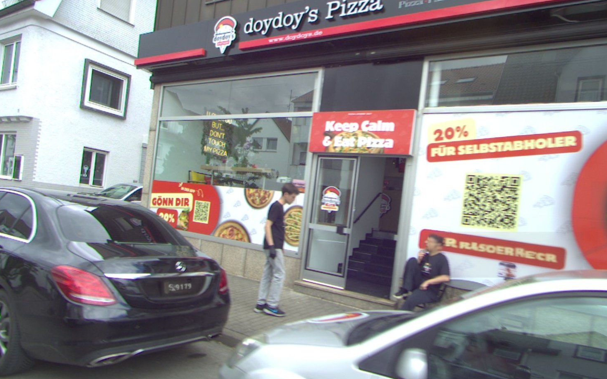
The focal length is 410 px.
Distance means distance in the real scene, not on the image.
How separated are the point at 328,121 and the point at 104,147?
36.0 ft

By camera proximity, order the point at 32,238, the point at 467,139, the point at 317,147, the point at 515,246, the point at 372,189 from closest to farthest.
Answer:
the point at 32,238 < the point at 515,246 < the point at 467,139 < the point at 317,147 < the point at 372,189

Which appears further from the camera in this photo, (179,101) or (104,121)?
(104,121)

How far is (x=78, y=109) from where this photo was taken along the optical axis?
1418 cm

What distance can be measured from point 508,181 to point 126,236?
15.1 ft

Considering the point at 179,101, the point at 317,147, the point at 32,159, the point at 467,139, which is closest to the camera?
the point at 467,139

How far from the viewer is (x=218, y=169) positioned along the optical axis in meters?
10.8

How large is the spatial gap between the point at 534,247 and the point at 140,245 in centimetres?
464

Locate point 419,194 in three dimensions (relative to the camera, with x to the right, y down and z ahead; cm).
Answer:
(172, 8, 600)

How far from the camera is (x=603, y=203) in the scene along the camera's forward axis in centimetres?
472

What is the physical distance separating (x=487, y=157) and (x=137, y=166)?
13.7m

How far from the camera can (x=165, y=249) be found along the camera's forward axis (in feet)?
11.8

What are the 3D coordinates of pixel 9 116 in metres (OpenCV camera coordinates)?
(-9.21, -2.20, 13.49)

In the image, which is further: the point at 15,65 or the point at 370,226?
the point at 15,65

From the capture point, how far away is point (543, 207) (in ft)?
16.7

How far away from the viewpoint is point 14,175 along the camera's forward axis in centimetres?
1338

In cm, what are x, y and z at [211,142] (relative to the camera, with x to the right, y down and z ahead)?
(-234, -115, 1067)

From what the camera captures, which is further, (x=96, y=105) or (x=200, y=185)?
(x=96, y=105)

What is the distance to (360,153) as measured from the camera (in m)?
6.42

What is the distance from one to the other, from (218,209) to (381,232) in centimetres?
410

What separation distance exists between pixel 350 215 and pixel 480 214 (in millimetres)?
2017

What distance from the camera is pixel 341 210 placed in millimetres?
8339

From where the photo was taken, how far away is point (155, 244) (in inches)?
148
